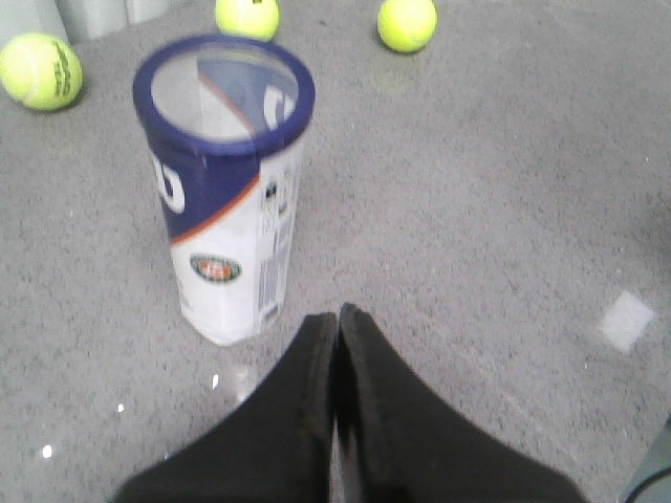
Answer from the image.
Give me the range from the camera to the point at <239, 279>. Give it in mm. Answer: 290 mm
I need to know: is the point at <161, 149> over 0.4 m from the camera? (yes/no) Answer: no
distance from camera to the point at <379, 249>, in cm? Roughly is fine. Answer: 44 cm
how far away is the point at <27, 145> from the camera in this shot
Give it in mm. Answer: 457 mm
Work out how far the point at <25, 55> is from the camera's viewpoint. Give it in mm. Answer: 433 mm
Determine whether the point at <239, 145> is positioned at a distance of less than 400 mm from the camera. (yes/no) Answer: yes
